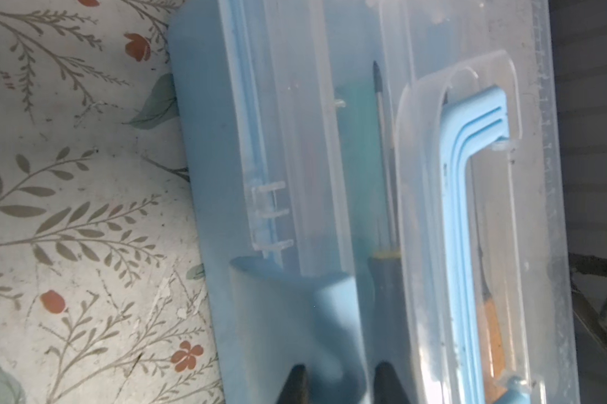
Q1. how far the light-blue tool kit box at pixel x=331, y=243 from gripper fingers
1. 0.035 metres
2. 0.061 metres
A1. 1

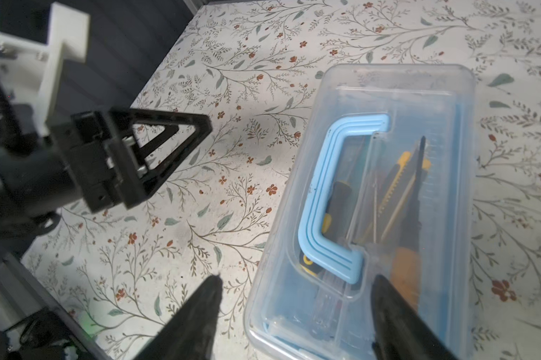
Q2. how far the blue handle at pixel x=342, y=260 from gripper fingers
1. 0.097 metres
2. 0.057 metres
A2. 1

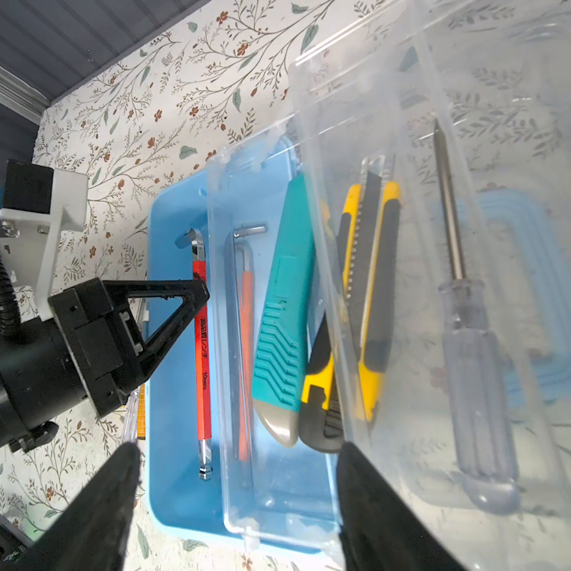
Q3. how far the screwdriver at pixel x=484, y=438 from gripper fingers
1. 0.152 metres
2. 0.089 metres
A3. 2

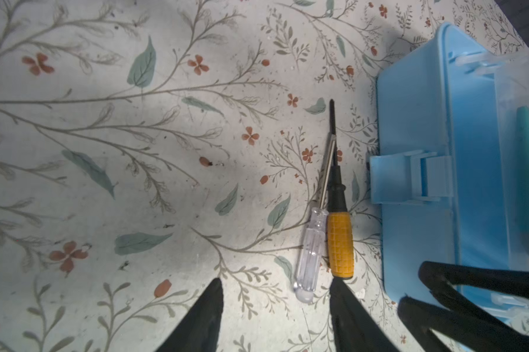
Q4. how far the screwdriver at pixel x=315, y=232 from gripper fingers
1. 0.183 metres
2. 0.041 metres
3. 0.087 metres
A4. 3

